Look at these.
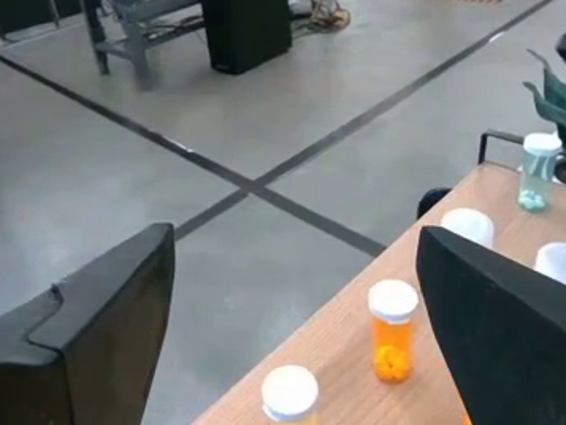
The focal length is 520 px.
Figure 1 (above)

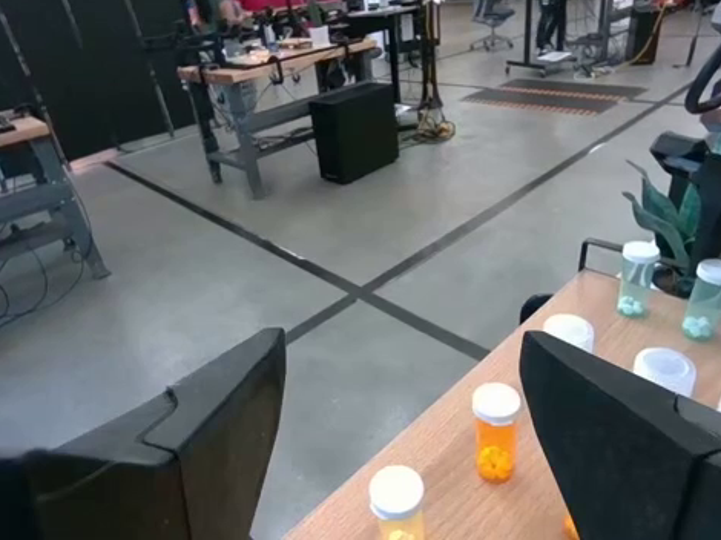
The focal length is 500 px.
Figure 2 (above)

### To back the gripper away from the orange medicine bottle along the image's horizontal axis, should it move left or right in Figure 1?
left

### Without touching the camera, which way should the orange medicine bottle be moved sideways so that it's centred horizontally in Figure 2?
left

